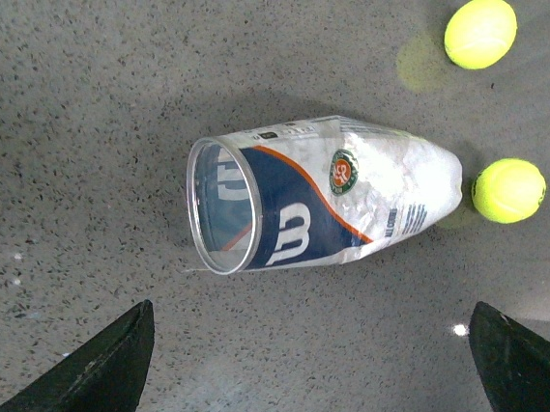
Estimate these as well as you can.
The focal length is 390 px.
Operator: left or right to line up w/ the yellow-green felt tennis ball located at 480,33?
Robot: right
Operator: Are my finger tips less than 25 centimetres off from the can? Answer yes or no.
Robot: yes
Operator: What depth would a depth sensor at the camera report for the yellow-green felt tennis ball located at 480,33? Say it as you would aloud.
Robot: thirty-seven centimetres
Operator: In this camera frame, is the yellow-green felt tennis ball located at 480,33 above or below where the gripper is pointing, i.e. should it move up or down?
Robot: up
